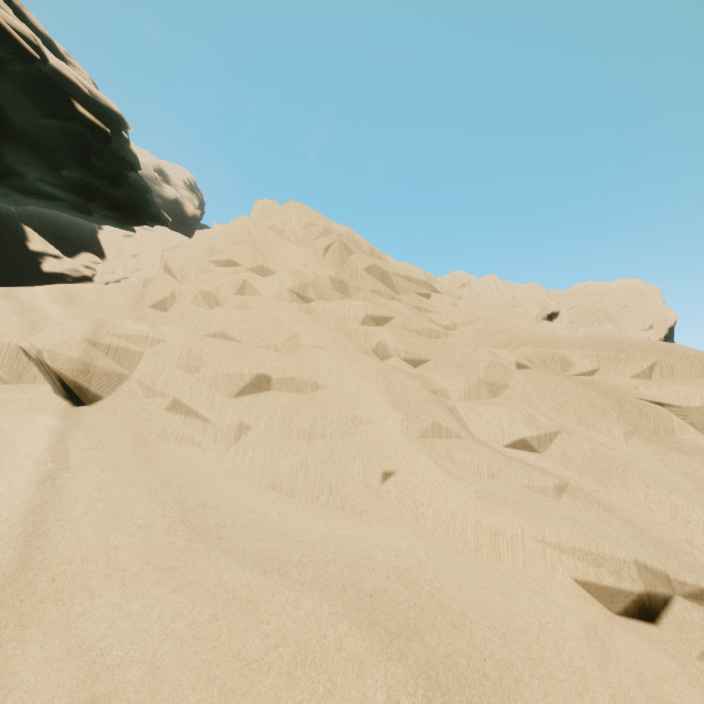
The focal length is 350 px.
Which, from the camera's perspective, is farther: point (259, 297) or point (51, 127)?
point (51, 127)

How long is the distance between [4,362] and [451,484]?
3.68 m

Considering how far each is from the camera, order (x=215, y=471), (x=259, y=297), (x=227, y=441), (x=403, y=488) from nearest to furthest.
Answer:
(x=403, y=488), (x=215, y=471), (x=227, y=441), (x=259, y=297)

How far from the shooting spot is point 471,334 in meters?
4.24

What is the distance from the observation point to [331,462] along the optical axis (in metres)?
2.24

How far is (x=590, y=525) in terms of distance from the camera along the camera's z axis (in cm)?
184

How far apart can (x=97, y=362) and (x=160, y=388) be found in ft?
1.80

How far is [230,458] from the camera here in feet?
8.23

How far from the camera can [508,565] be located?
1806 mm

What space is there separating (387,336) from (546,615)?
2.42 metres

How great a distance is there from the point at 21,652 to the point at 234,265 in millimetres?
3859

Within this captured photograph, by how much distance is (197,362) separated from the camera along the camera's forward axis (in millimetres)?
2852

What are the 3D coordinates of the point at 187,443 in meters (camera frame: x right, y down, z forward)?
(-1.19, 0.66, 2.54)

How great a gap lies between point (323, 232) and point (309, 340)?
211 cm

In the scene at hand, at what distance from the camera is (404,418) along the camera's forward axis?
2521mm

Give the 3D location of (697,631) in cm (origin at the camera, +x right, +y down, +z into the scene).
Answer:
(159, 128, 162)

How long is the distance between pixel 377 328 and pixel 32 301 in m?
3.82

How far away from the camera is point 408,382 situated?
282cm

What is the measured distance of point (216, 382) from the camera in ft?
8.99

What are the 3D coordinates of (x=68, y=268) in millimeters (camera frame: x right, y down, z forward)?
(-39153, -11480, 48656)

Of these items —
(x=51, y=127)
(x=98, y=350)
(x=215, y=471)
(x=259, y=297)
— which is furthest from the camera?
(x=51, y=127)

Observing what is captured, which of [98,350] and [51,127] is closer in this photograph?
[98,350]

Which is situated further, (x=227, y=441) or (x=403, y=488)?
(x=227, y=441)
